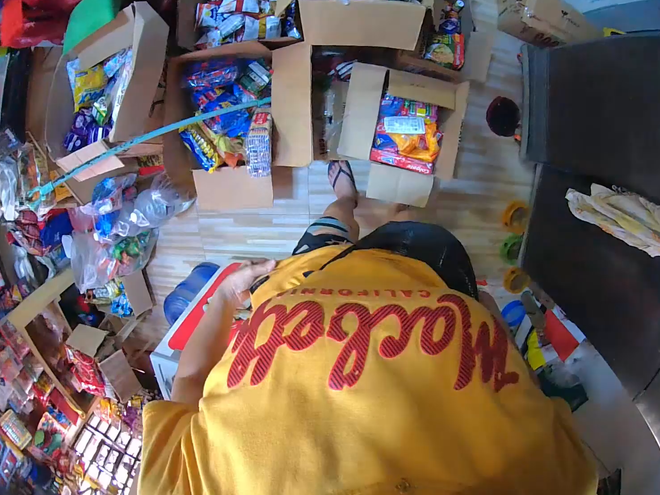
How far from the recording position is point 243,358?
18.3cm

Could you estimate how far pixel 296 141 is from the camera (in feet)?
2.602

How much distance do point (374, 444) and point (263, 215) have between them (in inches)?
48.60

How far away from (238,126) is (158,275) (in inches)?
44.51

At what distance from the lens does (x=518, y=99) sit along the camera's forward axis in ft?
2.959

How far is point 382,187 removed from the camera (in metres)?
0.899

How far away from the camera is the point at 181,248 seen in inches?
51.92

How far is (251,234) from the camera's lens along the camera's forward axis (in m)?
1.330

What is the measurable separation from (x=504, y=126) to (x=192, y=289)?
1695mm

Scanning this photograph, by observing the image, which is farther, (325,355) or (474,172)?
(474,172)

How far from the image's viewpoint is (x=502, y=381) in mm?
151

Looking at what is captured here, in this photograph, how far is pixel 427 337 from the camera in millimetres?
186

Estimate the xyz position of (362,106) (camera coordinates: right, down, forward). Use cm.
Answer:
(10.6, -47.0, 82.4)

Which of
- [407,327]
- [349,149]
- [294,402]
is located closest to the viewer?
[294,402]

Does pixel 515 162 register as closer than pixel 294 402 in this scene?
No

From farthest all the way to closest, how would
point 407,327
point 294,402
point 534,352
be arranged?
1. point 534,352
2. point 407,327
3. point 294,402

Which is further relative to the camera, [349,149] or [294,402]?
[349,149]

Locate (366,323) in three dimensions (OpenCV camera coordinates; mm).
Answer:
(27, 56, 195)

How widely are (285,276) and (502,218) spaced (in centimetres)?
118.7

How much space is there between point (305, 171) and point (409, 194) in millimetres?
487

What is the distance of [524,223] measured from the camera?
115.0 centimetres

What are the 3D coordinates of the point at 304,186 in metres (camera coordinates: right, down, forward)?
(-0.114, -0.273, 1.205)

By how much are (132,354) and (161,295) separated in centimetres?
76.6
